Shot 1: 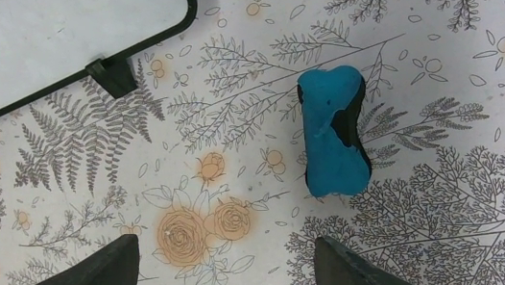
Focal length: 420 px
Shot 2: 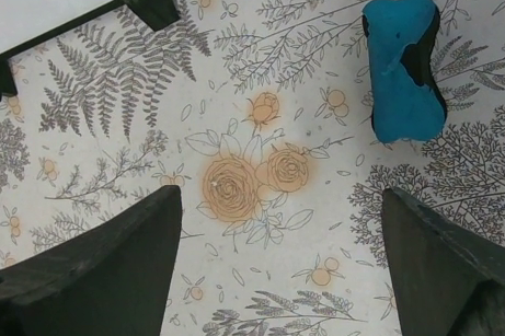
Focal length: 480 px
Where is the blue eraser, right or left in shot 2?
right
